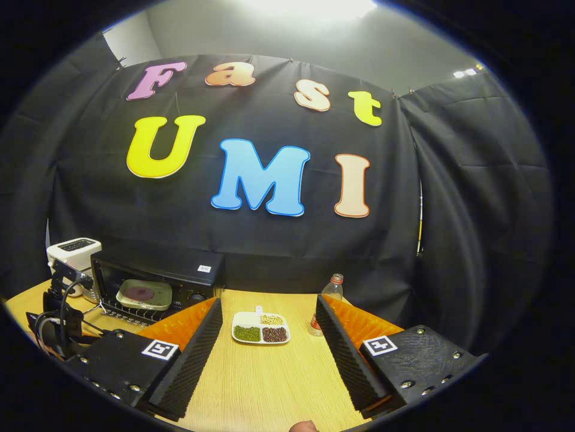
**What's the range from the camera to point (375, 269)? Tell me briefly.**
Along the camera's viewing axis, point (375, 269) is 76.2 cm out.

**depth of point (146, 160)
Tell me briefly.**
In camera coordinates, point (146, 160) has a depth of 53.9 cm.

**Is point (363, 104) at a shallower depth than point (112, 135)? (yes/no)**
No

